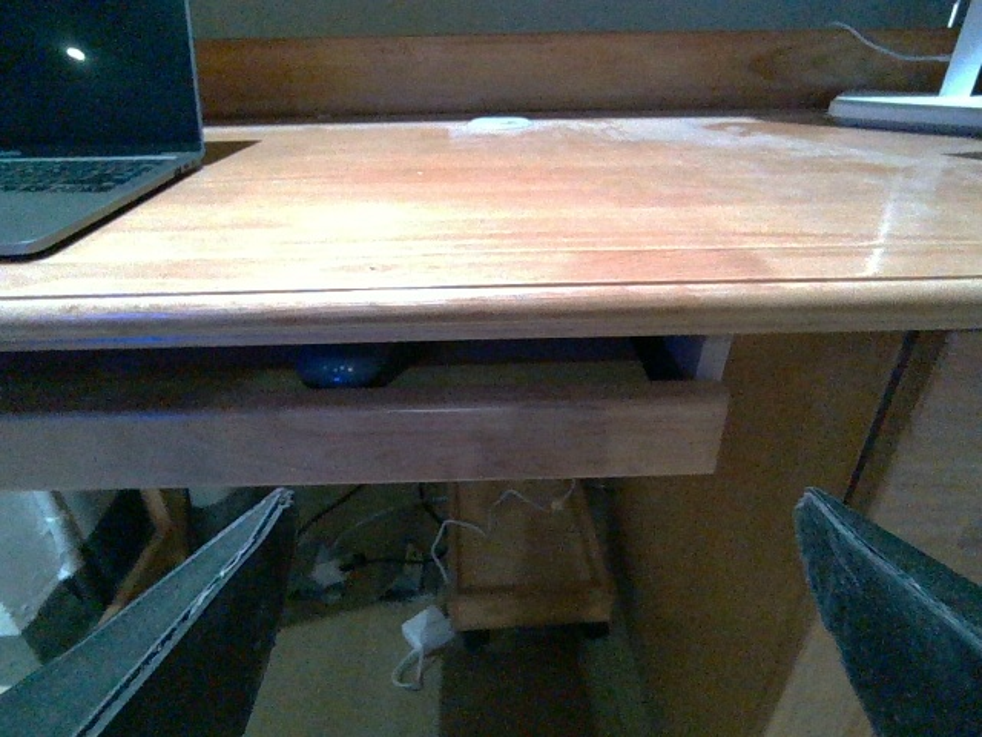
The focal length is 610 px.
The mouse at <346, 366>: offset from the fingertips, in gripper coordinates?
8.0 cm left, 7.7 cm down, 18.7 cm forward

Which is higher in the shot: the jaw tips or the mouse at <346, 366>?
the mouse at <346, 366>

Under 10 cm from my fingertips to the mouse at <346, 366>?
nope

